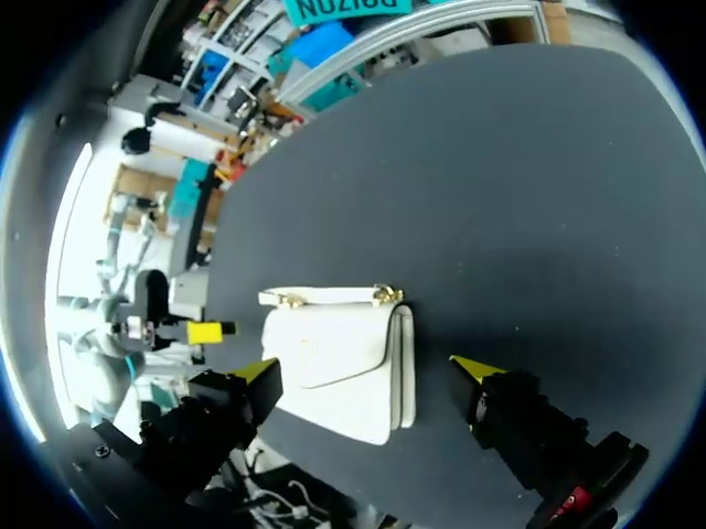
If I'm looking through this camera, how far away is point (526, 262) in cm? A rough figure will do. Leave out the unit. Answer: 17
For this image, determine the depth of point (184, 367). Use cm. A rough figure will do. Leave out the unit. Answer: 138
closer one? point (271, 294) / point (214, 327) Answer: point (214, 327)
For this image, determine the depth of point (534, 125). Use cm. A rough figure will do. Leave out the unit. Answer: 17
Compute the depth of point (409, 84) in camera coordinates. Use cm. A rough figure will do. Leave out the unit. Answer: 28
